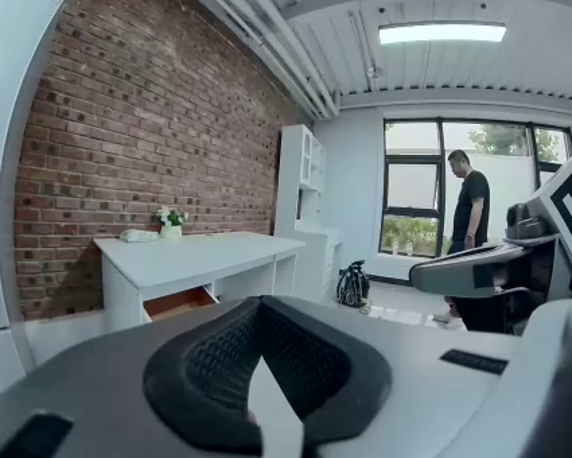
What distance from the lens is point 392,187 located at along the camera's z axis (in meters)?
3.173

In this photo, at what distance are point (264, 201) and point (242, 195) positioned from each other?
14.81 inches

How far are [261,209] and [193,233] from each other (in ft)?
2.926

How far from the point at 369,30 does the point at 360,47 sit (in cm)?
44.0

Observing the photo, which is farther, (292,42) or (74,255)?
(292,42)

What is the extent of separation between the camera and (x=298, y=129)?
6.745 ft

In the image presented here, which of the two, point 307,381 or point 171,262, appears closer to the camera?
point 307,381

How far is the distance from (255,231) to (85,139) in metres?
1.602

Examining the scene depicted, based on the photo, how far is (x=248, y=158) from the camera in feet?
5.752

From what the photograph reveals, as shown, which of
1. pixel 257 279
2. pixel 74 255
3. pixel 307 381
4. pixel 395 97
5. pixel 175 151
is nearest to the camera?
pixel 307 381

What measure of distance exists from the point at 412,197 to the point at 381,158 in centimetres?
83.9

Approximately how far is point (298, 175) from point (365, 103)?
1954mm

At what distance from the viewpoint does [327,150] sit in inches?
124.34

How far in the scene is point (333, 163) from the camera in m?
3.147

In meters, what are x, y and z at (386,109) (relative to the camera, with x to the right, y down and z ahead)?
(1.670, -1.832, 2.799)

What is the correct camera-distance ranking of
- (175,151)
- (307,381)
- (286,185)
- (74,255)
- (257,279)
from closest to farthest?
1. (307,381)
2. (74,255)
3. (175,151)
4. (257,279)
5. (286,185)

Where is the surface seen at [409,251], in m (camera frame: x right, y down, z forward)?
(1.998, 0.390, 3.128)

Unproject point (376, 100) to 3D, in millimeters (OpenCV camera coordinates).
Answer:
(1481, -1955, 2734)

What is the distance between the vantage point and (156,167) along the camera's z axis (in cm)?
99.0

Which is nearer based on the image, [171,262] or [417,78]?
[171,262]

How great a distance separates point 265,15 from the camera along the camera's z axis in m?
1.143

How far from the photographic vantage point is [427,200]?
3016 millimetres

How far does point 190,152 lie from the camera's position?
1.182 meters
